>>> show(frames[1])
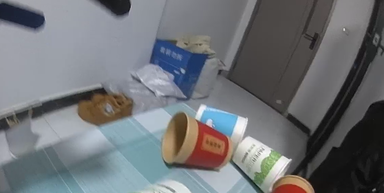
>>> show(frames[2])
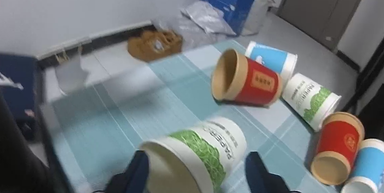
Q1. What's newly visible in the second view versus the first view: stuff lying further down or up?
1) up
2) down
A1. 2)

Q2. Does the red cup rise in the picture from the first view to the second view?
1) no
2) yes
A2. 2)

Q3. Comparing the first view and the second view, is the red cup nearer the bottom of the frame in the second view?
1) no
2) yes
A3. 1)

